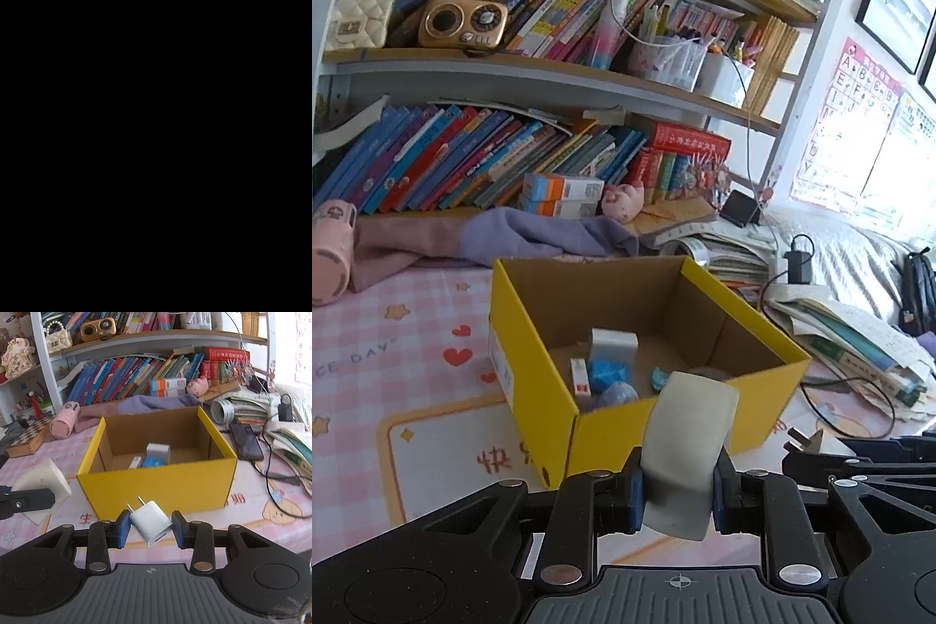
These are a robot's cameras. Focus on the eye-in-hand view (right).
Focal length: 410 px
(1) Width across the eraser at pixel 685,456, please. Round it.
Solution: 2 centimeters
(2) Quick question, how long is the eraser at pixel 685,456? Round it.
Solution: 5 centimeters
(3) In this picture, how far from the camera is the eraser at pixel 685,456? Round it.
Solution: 11 centimeters
